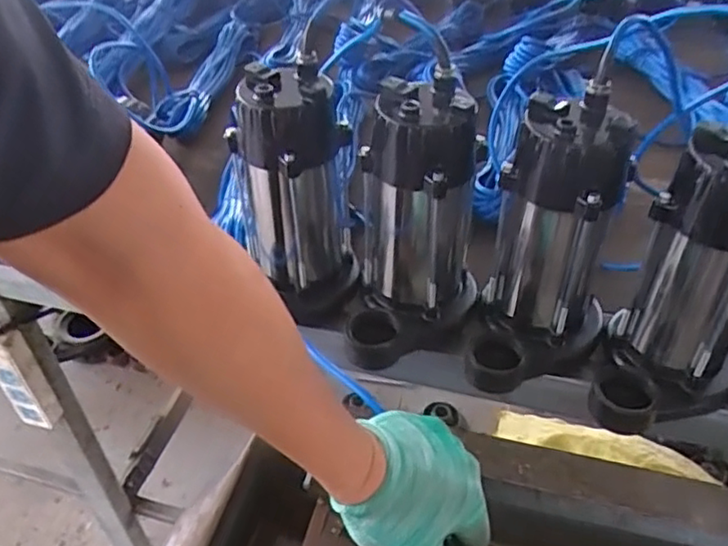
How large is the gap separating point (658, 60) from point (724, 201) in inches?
22.11

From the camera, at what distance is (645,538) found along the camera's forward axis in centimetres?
53.1

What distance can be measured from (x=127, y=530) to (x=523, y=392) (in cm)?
89.1

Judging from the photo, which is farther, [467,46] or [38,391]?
[467,46]

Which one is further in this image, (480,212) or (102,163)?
(480,212)

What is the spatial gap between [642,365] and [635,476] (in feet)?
0.33

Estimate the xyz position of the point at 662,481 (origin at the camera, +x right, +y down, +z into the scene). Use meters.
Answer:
(0.244, 0.170, 0.526)

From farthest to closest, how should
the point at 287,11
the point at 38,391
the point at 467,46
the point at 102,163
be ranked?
the point at 287,11
the point at 467,46
the point at 38,391
the point at 102,163

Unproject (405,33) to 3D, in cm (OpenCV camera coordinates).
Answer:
(6.0, -34.6, 93.0)

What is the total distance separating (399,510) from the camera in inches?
17.05

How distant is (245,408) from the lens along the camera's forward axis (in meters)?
0.38

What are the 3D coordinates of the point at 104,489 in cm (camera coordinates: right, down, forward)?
(-43.9, 36.6, 109.1)

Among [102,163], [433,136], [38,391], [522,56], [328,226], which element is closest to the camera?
[102,163]

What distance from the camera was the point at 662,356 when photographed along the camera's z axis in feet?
1.90

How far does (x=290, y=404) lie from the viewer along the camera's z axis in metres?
0.38

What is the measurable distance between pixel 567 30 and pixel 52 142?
985mm

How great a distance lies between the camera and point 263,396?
37.1cm

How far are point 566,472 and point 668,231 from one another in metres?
0.21

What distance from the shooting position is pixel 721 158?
0.46 m

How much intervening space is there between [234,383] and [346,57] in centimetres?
78.0

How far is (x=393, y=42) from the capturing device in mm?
978

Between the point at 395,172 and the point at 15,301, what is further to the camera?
the point at 15,301

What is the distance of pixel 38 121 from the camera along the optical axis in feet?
0.81
